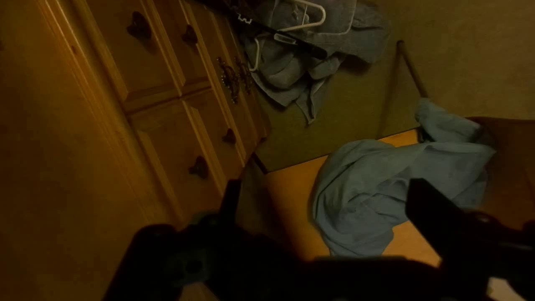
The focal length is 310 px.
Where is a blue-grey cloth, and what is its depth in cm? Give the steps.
Position in the image: (368, 197)
Edge pixels: (318, 229), (479, 136)
Size in the image = √((479 − 318)² + (229 − 136)²) = 186 px
Real size ≈ 34.1 cm
Distance from the camera = focal length × real size ÷ size in the image = 310 × 34.1 ÷ 186 = 56.8 cm
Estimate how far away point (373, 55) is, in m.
0.85
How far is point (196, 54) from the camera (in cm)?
51.9
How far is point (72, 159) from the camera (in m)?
0.30
